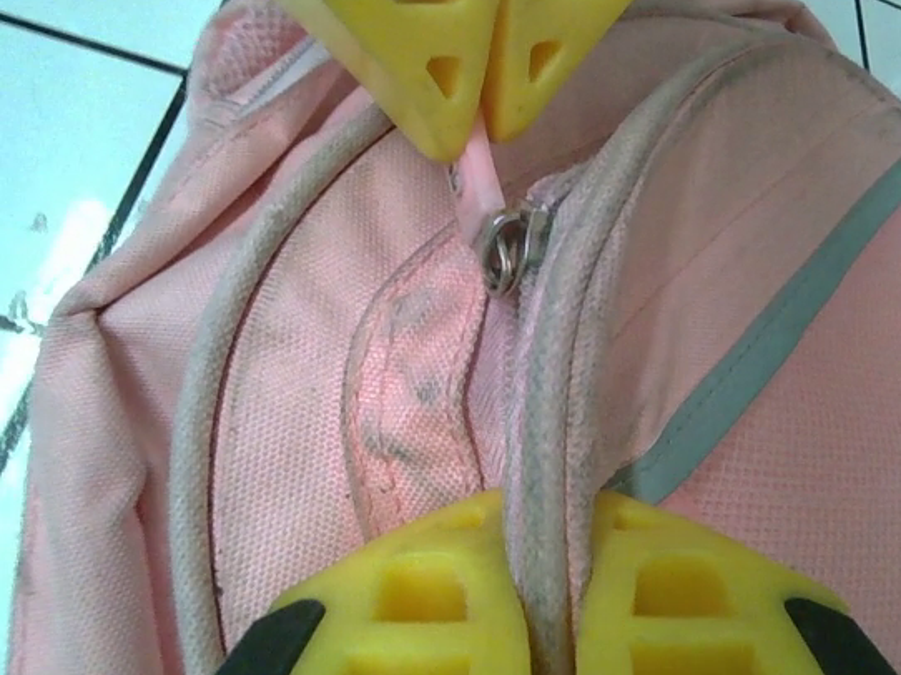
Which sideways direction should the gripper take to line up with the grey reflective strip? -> right
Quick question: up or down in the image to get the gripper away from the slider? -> down
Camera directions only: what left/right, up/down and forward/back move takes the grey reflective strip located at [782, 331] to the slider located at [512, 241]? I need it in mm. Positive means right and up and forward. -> [-56, 16, -51]
